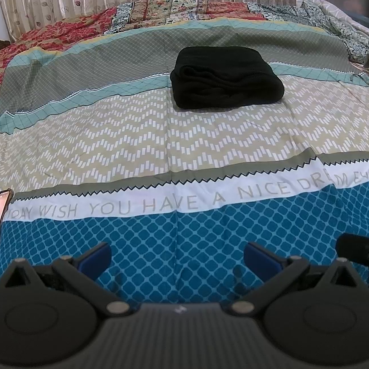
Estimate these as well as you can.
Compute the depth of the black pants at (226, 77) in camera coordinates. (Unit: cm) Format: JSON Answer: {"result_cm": 32.5}
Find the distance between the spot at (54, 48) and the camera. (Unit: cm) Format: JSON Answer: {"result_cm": 63.6}
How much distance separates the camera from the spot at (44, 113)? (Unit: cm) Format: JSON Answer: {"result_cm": 47.5}
